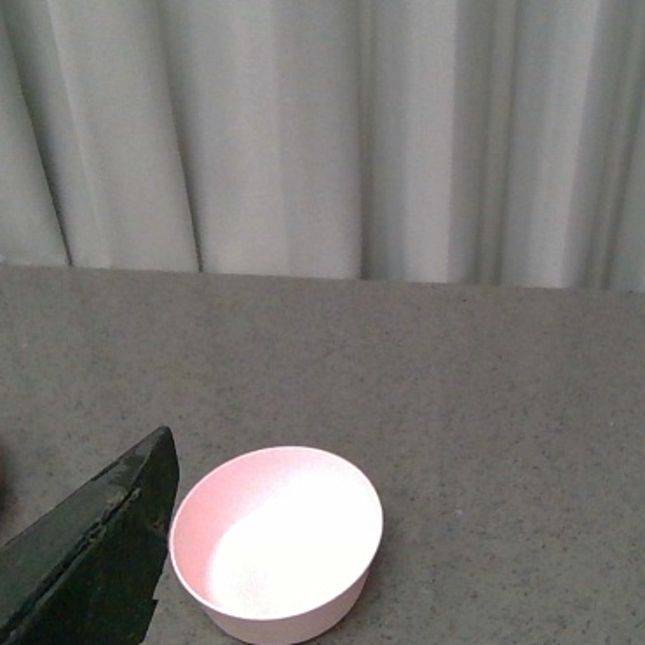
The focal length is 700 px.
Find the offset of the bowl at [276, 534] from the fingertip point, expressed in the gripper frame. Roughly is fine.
Left 83 millimetres, then down 292 millimetres, then forward 232 millimetres.
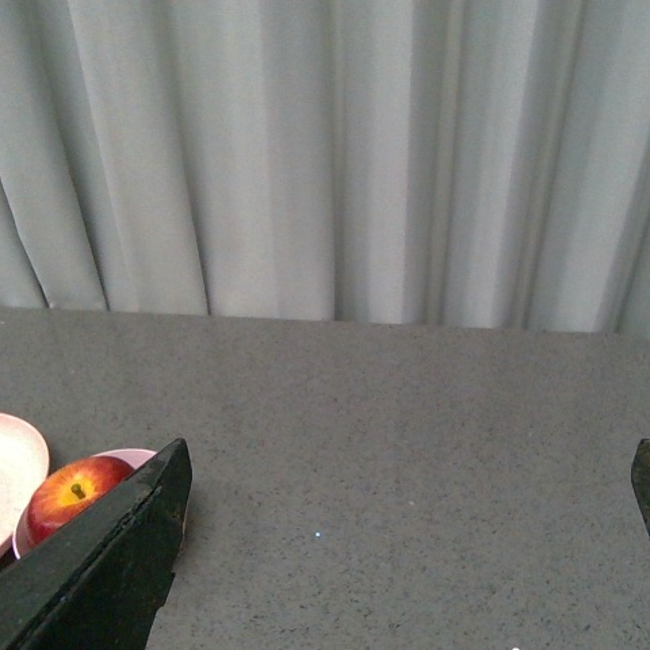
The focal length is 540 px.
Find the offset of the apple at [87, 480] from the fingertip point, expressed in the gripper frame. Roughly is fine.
Left 195 millimetres, then down 205 millimetres, then forward 193 millimetres.
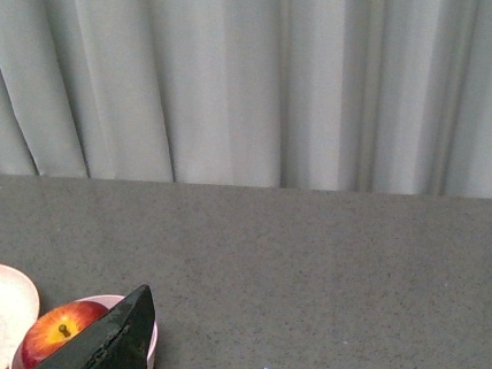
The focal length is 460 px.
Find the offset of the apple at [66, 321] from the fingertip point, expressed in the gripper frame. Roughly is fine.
Left 195 millimetres, then down 206 millimetres, then forward 193 millimetres.
